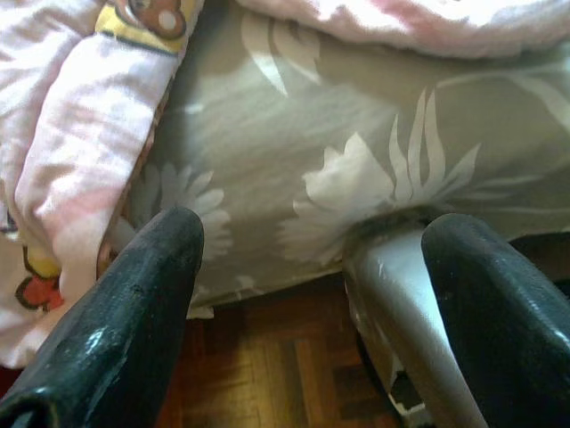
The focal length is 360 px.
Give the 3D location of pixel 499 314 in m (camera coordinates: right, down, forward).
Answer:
(0.040, 0.019, 0.066)

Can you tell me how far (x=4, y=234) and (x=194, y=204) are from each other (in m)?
0.104

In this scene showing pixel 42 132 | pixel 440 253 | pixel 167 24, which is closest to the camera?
pixel 440 253

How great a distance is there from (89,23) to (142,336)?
0.596 ft

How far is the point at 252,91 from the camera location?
20.9 cm

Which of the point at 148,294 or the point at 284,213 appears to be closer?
the point at 148,294

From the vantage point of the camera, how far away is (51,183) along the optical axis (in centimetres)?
16.2

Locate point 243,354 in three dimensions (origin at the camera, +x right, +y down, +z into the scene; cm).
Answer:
(-6.8, 23.9, 60.5)

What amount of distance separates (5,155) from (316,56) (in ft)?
0.557

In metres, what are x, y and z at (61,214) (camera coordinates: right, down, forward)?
(-0.101, 0.000, 0.162)

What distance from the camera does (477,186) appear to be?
0.226 metres

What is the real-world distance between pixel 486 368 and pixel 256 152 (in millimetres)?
165

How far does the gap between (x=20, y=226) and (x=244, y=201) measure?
11.6cm

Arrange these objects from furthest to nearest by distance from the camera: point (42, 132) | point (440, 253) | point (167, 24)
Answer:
point (167, 24) > point (42, 132) > point (440, 253)

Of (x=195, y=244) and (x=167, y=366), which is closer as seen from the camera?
(x=167, y=366)

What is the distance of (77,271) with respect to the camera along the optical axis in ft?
0.548

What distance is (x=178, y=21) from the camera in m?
0.195

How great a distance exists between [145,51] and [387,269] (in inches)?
6.90

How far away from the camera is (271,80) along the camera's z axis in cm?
20.9

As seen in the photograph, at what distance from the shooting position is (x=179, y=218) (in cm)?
9.2

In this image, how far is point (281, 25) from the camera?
0.213 m

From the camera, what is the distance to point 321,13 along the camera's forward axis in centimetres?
19.3

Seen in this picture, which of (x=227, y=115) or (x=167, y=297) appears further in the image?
(x=227, y=115)
